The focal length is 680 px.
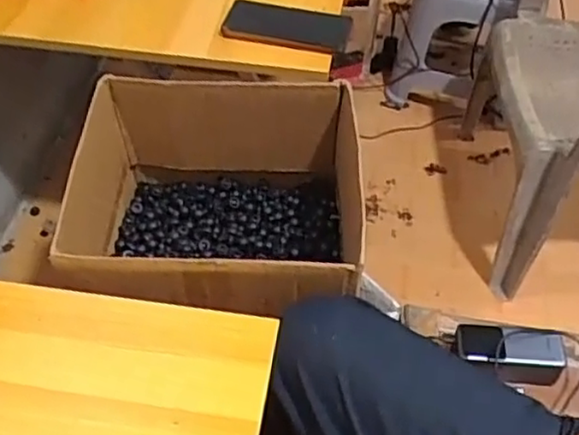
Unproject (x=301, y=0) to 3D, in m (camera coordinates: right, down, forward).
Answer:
(0.022, -0.390, 1.212)

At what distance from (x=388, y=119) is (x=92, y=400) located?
112.8 centimetres

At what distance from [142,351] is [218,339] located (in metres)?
0.065

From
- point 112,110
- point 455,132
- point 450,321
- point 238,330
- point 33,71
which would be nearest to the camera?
point 238,330

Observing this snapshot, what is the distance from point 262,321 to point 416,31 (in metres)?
0.986

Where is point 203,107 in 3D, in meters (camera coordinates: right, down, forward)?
(-0.102, -0.131, 0.809)

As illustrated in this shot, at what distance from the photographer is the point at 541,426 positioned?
0.513 metres

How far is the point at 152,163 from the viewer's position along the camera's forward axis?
891 mm

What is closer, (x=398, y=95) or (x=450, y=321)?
(x=450, y=321)

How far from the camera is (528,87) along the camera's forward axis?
1.141 metres

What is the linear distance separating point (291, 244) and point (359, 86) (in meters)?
0.844

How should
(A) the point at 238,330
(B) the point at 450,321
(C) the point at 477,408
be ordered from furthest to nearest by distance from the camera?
(B) the point at 450,321 → (A) the point at 238,330 → (C) the point at 477,408

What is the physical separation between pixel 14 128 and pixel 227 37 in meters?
0.749

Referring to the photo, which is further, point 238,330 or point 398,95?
point 398,95

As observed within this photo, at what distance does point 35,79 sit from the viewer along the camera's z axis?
139.1 centimetres

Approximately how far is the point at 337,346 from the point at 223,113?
0.370 m

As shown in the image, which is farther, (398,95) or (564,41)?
(398,95)

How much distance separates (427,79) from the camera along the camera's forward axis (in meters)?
1.498

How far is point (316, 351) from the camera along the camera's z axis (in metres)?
0.545

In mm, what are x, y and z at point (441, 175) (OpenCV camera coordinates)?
(320, -87, 1428)

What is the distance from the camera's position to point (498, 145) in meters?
1.480

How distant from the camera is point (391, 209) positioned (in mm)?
1361

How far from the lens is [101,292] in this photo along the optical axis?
61.6 cm
